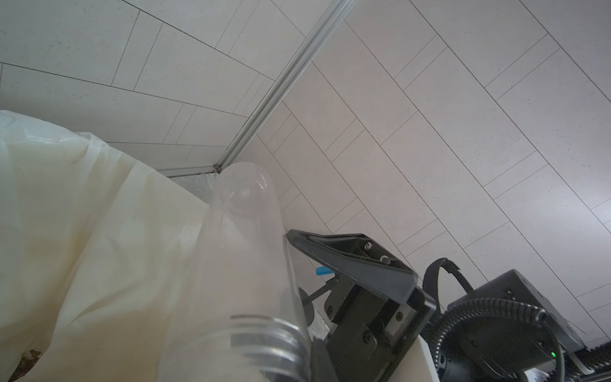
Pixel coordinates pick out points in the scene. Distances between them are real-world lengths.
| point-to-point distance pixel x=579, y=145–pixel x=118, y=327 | 859 millimeters |
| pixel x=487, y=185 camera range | 585 millimeters |
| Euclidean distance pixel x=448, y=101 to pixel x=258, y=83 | 483 millimeters |
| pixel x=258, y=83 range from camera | 677 millimeters |
